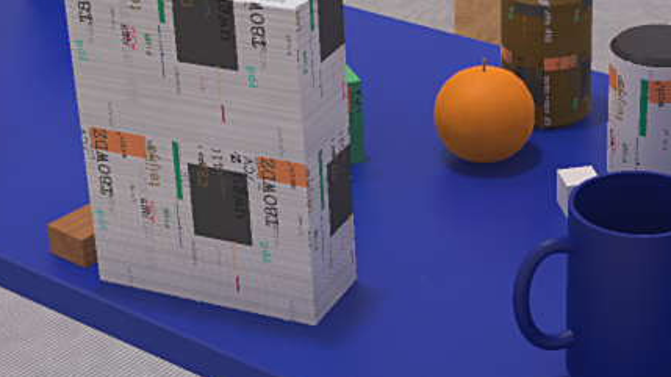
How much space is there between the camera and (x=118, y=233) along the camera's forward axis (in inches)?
43.29

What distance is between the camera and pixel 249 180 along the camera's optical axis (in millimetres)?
1030

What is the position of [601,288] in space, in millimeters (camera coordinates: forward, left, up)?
(939, -154, -58)

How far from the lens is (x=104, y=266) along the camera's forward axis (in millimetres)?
1119

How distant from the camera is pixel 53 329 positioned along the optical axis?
8.864ft

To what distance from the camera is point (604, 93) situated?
1.357 m

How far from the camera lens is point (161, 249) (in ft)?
3.571

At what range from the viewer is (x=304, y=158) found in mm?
1003

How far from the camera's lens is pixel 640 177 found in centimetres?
98.4

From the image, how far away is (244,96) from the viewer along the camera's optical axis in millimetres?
1002
